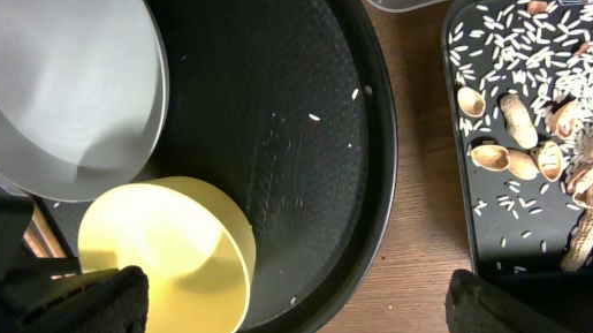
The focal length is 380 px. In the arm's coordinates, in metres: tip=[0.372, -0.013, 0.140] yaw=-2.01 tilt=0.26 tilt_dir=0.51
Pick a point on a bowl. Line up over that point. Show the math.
Bowl: pixel (164, 225)
Spot straight below the gripper: (346, 144)
Gap right in the image ≈ -0.130 m
Gap up in the image ≈ -0.069 m
Image right, in the arm's axes = (cos(yaw), sin(yaw)) = (cos(-2.01), sin(-2.01)) = (-0.425, -0.905)
Image up, in the arm's axes = (-sin(yaw), cos(yaw)) = (0.905, -0.425)
Move = gap right × image right + gap up × image up = -0.130 × (-0.425, -0.905) + (-0.069) × (0.905, -0.425) = (-0.007, 0.147) m
Target = tip + move = (0.372, -0.013) + (-0.007, 0.147) = (0.365, 0.134) m
Distance to move = √((-0.007)² + 0.147²) = 0.147 m
Lined up already (within 0.02 m)? 0.147 ≥ 0.02, so no
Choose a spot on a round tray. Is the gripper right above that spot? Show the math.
Round tray: pixel (271, 40)
Spot straight below the gripper: (346, 144)
Gap right in the image ≈ -0.046 m
Gap up in the image ≈ 0.061 m
Image right, in the arm's axes = (cos(yaw), sin(yaw)) = (cos(-2.01), sin(-2.01)) = (-0.425, -0.905)
Image up, in the arm's axes = (-sin(yaw), cos(yaw)) = (0.905, -0.425)
Move = gap right × image right + gap up × image up = -0.046 × (-0.425, -0.905) + 0.061 × (0.905, -0.425) = (0.075, 0.016) m
Target = tip + move = (0.372, -0.013) + (0.075, 0.016) = (0.447, 0.003) m
Distance to move = √(0.075² + 0.016²) = 0.077 m
Lined up (within 0.02 m)? 0.077 ≥ 0.02, so no
